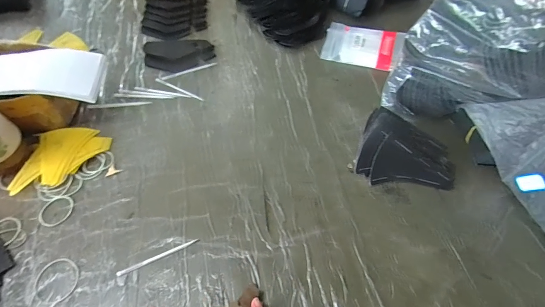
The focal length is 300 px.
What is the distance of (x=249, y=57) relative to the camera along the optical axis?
0.620m

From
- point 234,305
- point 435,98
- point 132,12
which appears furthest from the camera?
point 132,12

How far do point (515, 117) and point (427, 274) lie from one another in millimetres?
253

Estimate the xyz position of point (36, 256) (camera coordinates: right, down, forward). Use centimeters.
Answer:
(-32.0, 13.9, 40.1)

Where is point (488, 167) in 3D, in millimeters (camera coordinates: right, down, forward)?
(342, 23, 468)

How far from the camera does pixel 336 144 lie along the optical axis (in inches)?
19.91

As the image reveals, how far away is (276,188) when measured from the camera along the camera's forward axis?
1.515 feet

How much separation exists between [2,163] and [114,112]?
17.8 centimetres

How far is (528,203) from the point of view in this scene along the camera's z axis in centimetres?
43.0

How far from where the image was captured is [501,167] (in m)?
0.445

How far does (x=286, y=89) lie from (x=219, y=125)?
149 mm

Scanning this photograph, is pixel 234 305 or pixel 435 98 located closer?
pixel 234 305

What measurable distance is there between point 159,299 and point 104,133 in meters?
0.303

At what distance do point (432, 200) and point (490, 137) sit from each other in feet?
0.414

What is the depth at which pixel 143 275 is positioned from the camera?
39.1 cm

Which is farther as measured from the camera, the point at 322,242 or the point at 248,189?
the point at 248,189

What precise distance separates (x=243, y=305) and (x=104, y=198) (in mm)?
264

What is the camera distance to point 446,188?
0.453 meters

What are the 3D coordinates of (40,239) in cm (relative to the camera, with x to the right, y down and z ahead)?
(-32.5, 12.0, 41.4)

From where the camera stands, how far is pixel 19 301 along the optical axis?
370mm

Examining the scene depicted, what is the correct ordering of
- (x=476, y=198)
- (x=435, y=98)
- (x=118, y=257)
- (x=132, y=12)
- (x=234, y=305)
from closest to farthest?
(x=234, y=305) → (x=118, y=257) → (x=476, y=198) → (x=435, y=98) → (x=132, y=12)

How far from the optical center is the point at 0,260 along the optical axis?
39.3 centimetres
